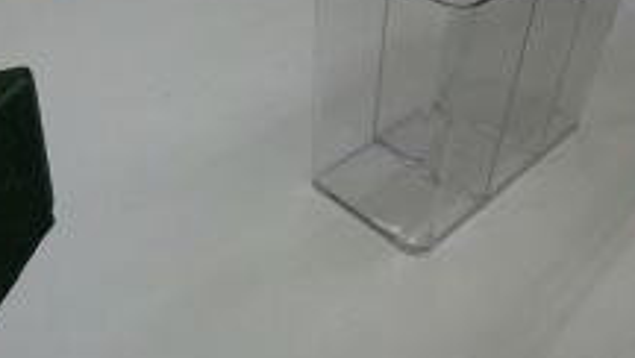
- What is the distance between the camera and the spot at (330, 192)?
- 26.6 cm.
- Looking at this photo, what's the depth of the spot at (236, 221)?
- 25.7 cm from the camera.
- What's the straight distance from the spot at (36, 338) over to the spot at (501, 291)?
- My estimate is 15.9 cm.
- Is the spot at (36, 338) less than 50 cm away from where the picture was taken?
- yes
